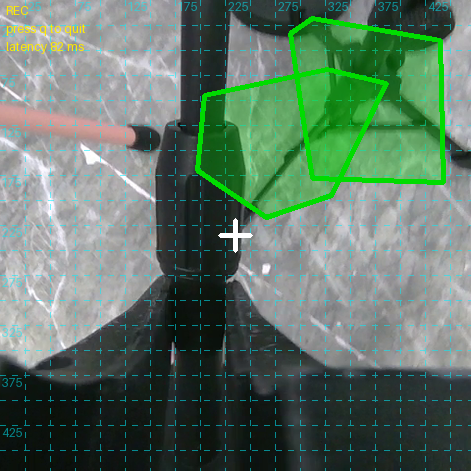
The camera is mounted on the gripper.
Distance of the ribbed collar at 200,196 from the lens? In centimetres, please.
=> approximately 11.5 centimetres
